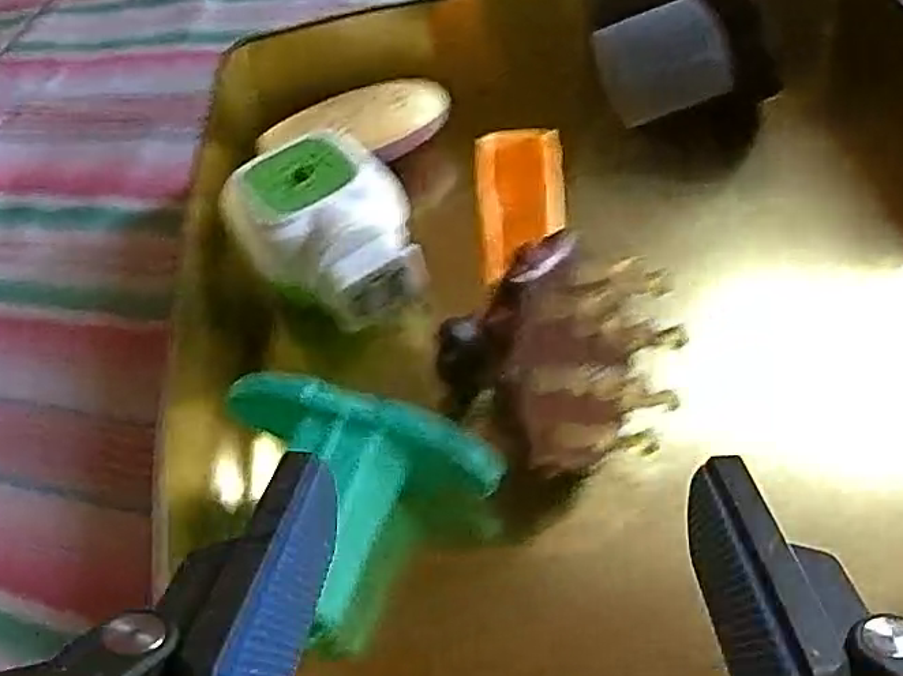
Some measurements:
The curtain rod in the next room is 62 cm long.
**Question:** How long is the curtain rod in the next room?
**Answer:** The curtain rod in the next room is 62 cm long.

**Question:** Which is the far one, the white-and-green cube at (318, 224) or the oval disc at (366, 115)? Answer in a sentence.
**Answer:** Comparing the oval disc at (366, 115) and the white-and-green cube at (318, 224), the more distant object is the oval disc.

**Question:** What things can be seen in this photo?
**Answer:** A shiny gold tray on a striped cloth holds a green plastic piece, a white and green object, an orange block, a pale oval piece, a brown claw clip-like item and a grey and black object.

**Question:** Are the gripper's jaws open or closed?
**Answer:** The gripper's jaws are open, with a wide gap between them.

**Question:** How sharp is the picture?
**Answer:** Blurry, with visible motion blur.

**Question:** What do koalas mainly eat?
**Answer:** Koalas mainly eat eucalyptus leaves.

